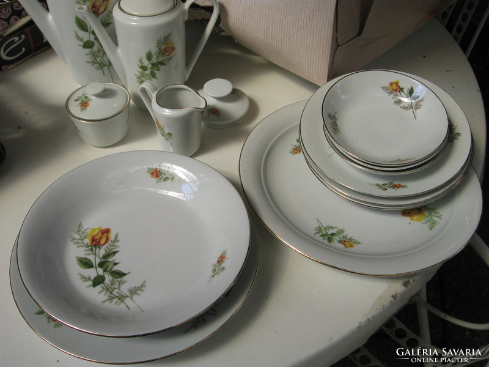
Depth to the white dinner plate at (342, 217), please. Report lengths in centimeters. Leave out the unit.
68.5
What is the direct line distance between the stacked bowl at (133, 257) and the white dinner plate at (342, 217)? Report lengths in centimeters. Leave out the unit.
23.6
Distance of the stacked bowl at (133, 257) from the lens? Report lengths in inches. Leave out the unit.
25.5
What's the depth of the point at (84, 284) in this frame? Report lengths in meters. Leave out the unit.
0.626
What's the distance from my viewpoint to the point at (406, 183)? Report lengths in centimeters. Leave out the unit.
66.6
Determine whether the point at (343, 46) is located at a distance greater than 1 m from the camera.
Nope
